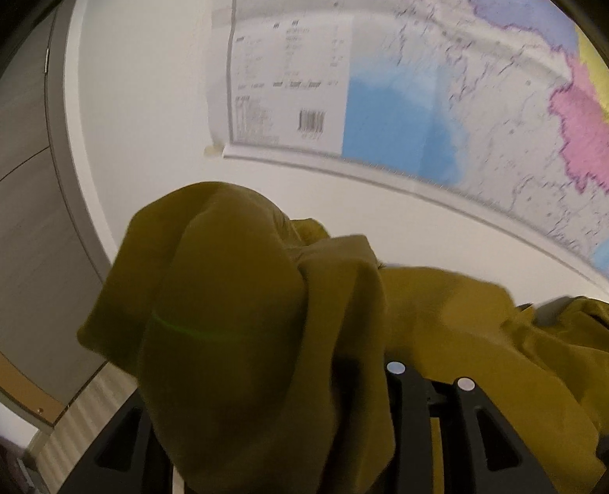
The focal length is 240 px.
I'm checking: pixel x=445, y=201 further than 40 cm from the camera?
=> no
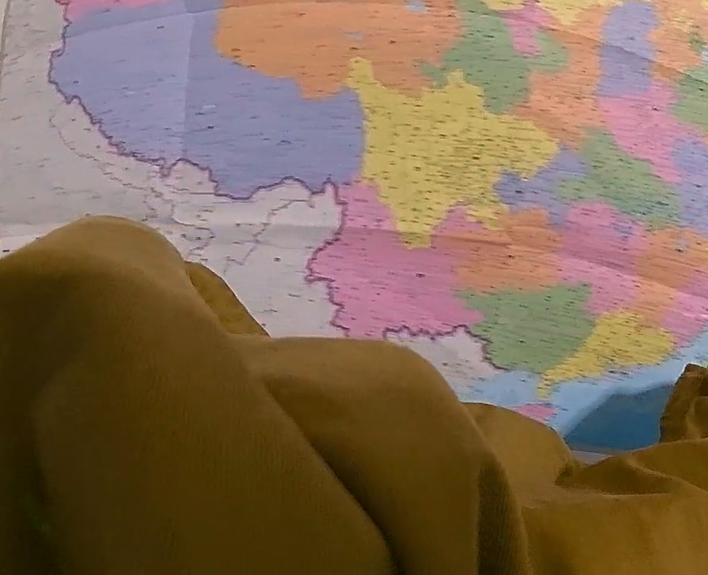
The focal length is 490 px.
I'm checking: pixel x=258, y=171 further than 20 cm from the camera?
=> yes
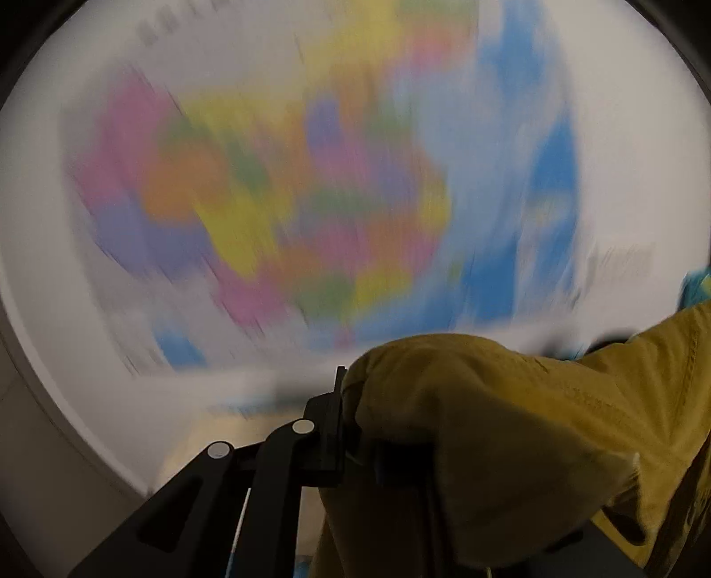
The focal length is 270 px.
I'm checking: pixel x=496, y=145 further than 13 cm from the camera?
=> yes
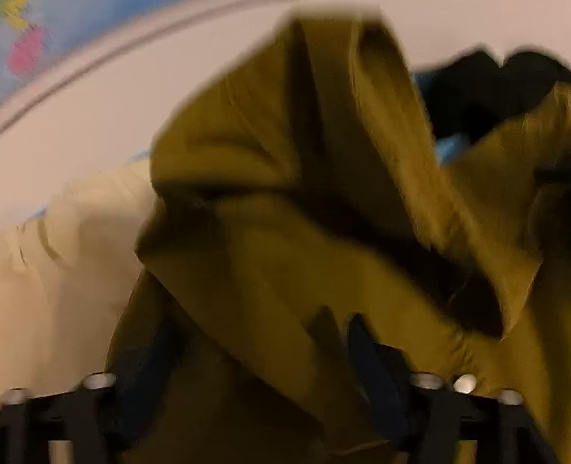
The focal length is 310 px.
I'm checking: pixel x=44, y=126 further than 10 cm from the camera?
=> yes
